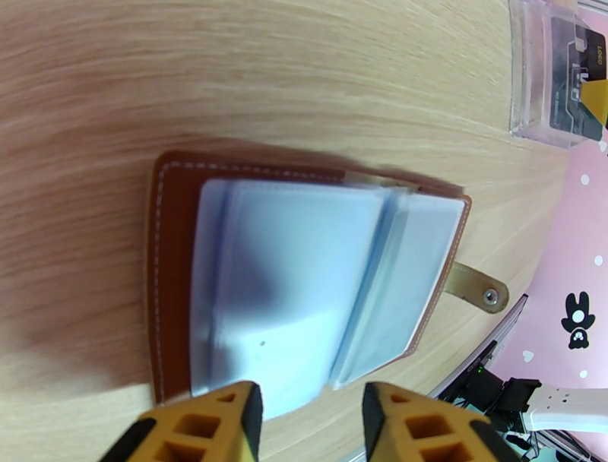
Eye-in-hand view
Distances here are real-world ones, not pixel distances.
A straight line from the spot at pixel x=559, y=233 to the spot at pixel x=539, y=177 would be 38 cm long.
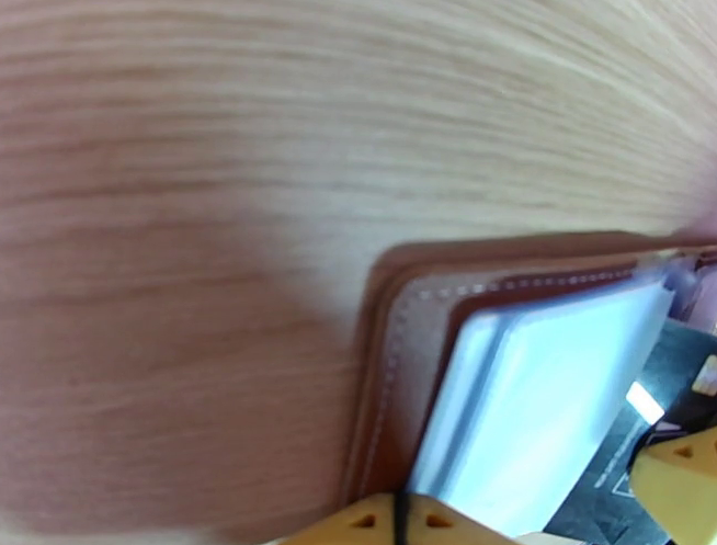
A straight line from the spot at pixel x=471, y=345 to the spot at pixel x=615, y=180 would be 4 cm long.
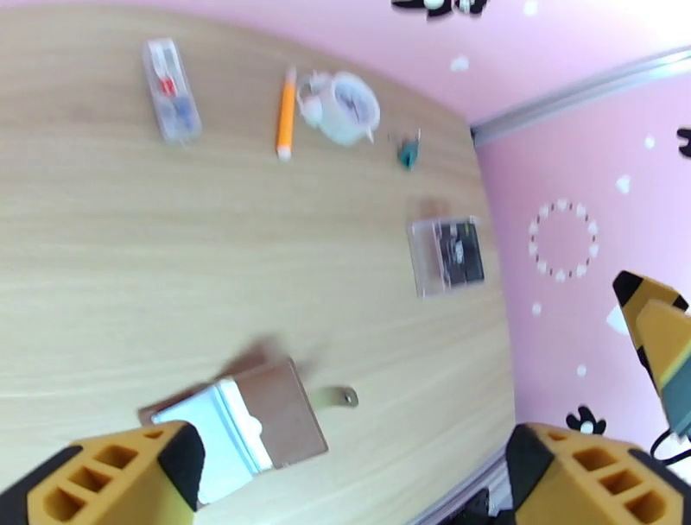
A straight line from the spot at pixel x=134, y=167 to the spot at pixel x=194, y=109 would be 9 cm long.
